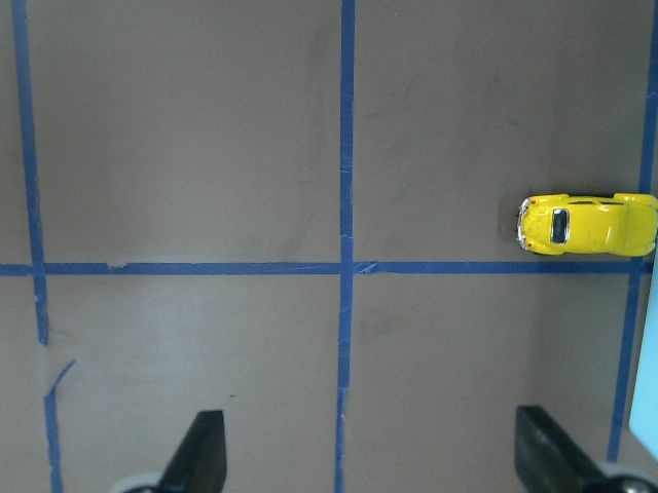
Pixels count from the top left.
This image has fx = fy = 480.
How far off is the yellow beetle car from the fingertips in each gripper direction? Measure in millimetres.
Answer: right by 154, then up by 56, then forward by 198
